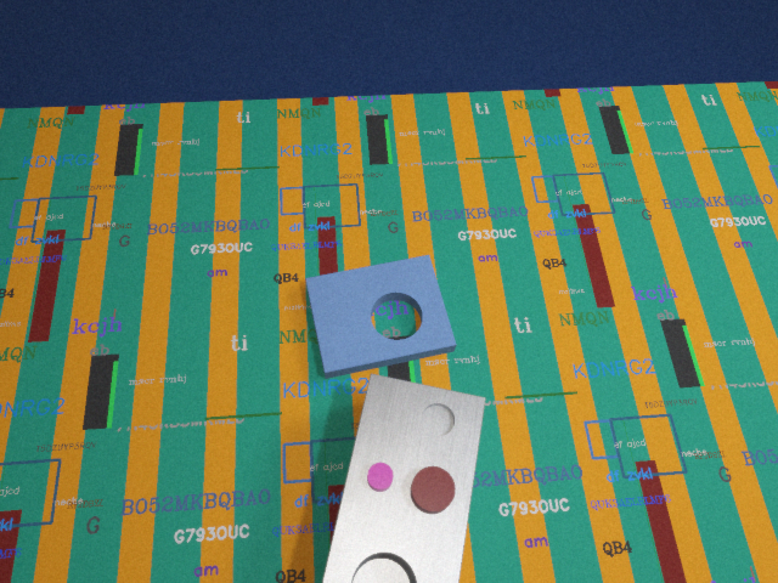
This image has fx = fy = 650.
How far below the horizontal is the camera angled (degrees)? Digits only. 64
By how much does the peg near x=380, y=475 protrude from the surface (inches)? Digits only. 0.4
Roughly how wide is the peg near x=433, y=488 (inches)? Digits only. 0.9
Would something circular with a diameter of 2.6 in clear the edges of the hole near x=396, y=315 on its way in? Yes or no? No.
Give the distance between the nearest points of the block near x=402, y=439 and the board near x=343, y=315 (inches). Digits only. 0.8
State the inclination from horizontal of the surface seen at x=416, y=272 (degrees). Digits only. 0
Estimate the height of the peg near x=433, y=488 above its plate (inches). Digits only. 0.5
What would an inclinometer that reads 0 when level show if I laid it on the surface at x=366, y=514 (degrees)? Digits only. 0
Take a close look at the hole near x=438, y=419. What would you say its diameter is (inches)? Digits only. 0.8
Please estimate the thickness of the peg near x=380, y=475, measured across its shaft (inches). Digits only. 0.6
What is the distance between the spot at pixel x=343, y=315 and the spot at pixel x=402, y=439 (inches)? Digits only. 4.3
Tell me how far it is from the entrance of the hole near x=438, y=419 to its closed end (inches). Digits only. 0.2
